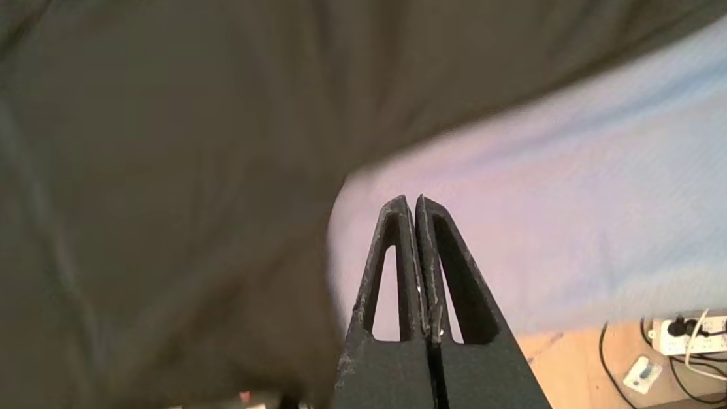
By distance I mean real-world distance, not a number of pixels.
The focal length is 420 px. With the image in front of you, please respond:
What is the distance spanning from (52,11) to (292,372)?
1.244ft

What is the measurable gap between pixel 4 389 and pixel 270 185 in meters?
0.368

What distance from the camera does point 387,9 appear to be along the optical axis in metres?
0.344

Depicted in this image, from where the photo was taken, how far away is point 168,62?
35.5cm

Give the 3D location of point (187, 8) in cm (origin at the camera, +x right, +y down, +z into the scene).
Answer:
(-14.2, -15.9, 34.2)

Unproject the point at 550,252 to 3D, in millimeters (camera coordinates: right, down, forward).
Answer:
(168, 43, 366)

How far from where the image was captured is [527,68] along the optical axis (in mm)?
343

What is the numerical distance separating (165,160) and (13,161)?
0.480ft

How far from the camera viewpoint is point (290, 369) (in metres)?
0.408

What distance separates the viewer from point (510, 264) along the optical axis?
37.4 cm

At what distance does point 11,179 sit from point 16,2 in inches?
6.08

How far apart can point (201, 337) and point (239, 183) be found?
0.154 meters

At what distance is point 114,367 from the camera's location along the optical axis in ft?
1.369

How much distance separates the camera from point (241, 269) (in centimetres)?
37.9

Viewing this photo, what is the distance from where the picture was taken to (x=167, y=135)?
37.0 cm

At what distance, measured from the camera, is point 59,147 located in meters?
0.383

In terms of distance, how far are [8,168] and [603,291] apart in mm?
552

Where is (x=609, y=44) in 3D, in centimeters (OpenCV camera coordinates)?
(20.5, -13.3, 33.8)
